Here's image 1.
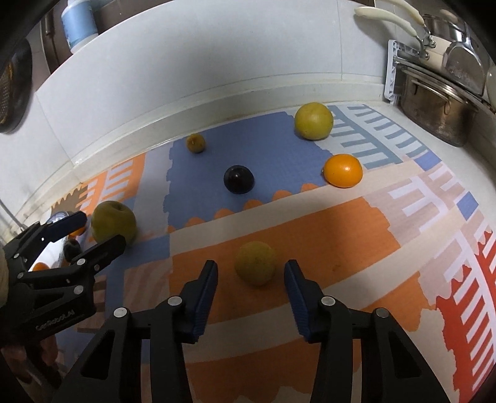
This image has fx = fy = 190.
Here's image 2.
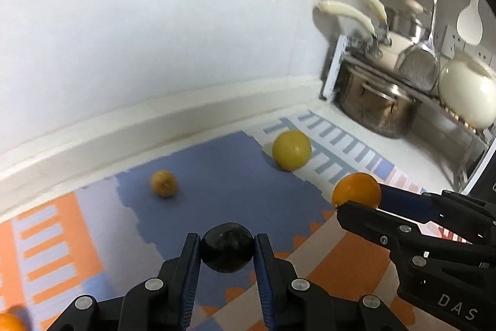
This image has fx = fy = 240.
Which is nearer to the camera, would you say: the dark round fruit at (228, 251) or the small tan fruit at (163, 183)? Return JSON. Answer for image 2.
{"estimate": "dark round fruit"}
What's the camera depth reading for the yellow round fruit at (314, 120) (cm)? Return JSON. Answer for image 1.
{"estimate_cm": 20}
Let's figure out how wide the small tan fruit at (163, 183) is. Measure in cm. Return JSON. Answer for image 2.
{"estimate_cm": 3}
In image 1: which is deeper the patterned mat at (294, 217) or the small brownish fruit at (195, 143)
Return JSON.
{"estimate": "small brownish fruit"}
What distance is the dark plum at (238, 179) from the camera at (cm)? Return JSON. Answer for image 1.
{"estimate_cm": 17}
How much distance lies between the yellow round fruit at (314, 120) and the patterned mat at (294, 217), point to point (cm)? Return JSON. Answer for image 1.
{"estimate_cm": 12}
